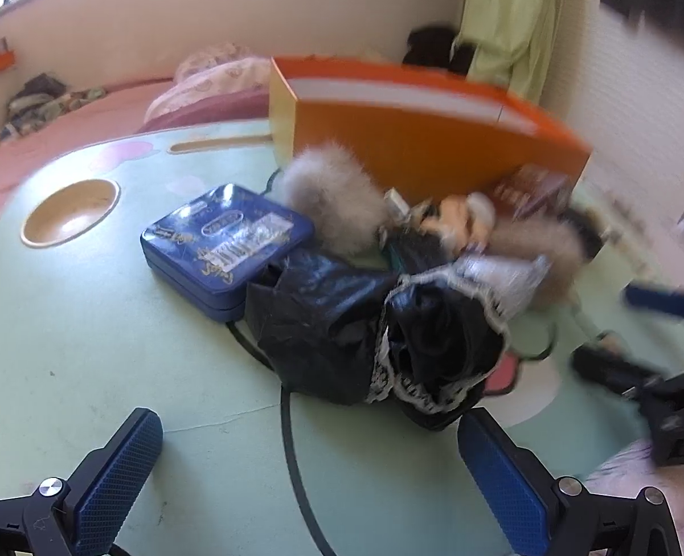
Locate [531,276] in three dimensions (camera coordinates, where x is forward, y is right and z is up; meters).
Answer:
(0.138, 0.083, 0.002)

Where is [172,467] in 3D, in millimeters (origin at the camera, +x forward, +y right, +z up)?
(94, -55, -62)

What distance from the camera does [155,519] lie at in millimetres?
80

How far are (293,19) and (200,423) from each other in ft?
4.563

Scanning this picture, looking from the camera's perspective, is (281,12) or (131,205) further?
(281,12)

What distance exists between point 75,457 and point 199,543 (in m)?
0.056

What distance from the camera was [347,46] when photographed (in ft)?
3.859

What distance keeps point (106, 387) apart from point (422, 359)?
116 mm

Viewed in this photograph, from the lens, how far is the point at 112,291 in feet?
0.467

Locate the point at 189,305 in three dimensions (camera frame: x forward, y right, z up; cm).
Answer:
(14.3, -6.6, -1.1)

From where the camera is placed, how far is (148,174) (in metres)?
0.219

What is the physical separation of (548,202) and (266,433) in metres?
0.192

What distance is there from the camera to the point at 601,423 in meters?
0.123

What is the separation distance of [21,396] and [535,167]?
0.331 meters

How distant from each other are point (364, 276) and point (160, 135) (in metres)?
0.263

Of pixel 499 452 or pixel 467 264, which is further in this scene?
pixel 467 264

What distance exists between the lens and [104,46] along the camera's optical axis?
0.857 m

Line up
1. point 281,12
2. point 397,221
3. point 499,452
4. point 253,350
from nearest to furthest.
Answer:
point 499,452, point 253,350, point 397,221, point 281,12

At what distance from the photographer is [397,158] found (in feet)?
0.632

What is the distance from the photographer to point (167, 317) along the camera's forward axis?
137 mm

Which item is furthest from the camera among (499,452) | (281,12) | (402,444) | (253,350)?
(281,12)

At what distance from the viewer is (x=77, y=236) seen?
0.167 meters

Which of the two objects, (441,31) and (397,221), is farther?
(441,31)
